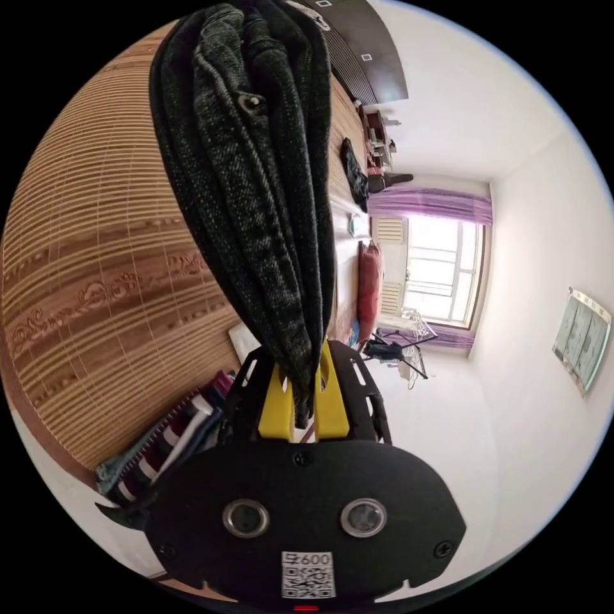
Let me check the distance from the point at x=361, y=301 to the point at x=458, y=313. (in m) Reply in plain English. About 3.89 metres.
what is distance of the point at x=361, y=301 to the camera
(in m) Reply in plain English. I'd estimate 1.37 metres.
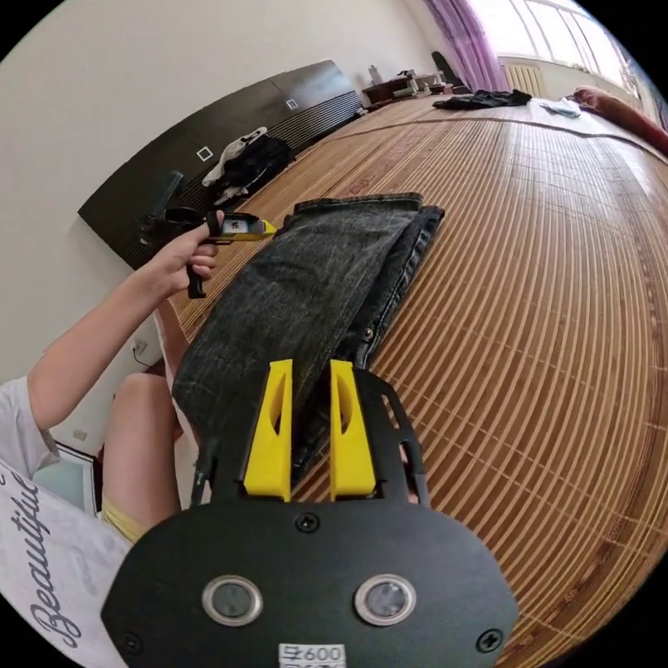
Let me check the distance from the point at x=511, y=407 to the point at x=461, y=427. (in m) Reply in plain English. About 0.05 metres.
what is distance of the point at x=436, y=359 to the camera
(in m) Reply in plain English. I'd estimate 0.24 metres.
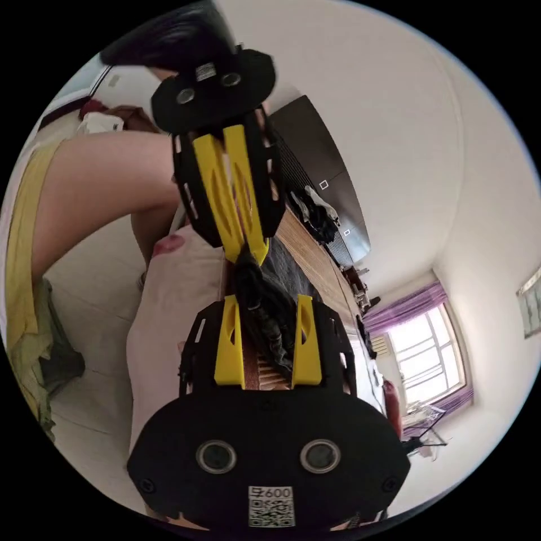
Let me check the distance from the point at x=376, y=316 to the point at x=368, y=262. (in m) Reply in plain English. About 2.04 metres.
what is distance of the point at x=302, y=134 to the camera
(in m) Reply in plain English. I'd estimate 1.03 metres.
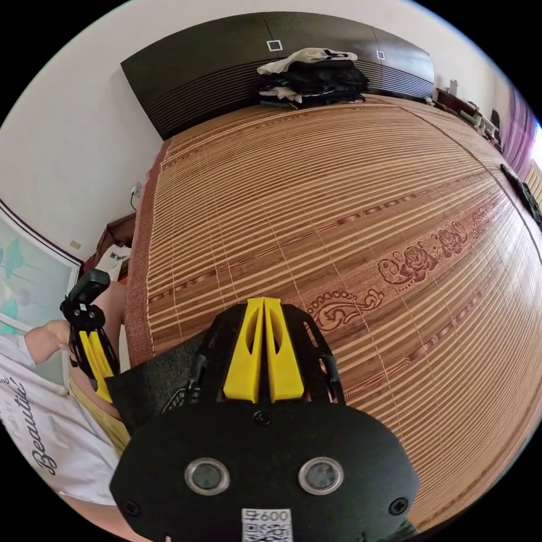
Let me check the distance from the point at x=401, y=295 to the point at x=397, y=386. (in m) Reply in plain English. About 0.13 metres.
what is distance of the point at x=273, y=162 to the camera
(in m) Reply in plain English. I'd estimate 0.39 metres.
